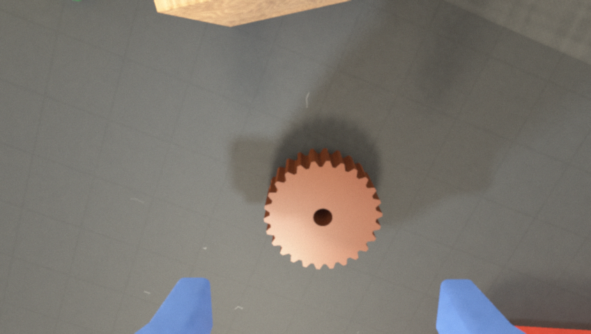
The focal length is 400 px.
[request] how far away is the gear seen at (317, 193) from the camera in this shot
Use millimetres. Digits only.
[reply] 170
[request] How far is point (392, 62) to the gear seen at (317, 193) in millimetres? Digits only.
[reply] 65
[request] What's the distance to point (378, 88) from the camera position in millimetres? Digits only.
[reply] 177
[request] Out of point (185, 214) and point (521, 17), which one is the farther away?
[reply] point (185, 214)
[request] From where this photo was taken, how far away is point (4, 87) in millimetres? Digits only.
[reply] 179
[request] What depth does the camera see point (483, 155) at in millimetres? Digits only.
[reply] 185
[request] Distance, point (185, 214) to point (378, 88) in millimetres? Digits only.
[reply] 109
[request] Give me the range from the camera to point (392, 62). Use millimetres. Digits only.
[reply] 174
